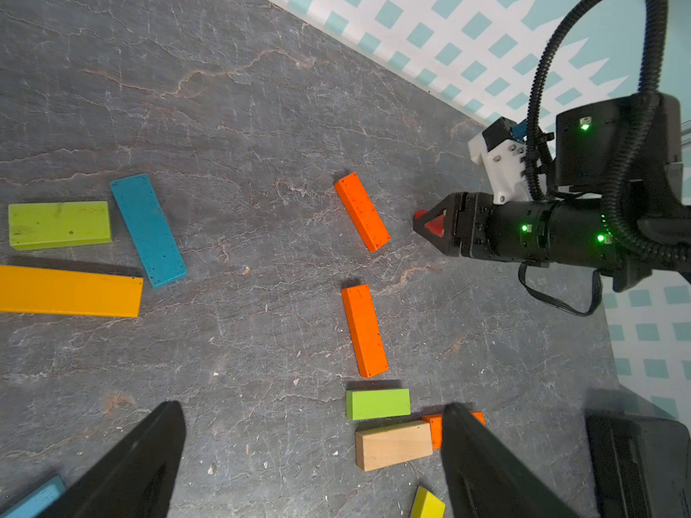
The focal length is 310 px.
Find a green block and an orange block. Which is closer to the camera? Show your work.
Green block: at (43, 224), depth ≈ 22.2 cm
Orange block: at (349, 188), depth ≈ 36.2 cm
Depths: 22.2 < 36.2
Closer: green block
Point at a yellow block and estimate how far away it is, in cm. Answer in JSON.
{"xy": [34, 291], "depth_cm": 21.1}
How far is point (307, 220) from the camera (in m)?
0.342
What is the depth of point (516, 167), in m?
0.310
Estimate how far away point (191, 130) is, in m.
0.305
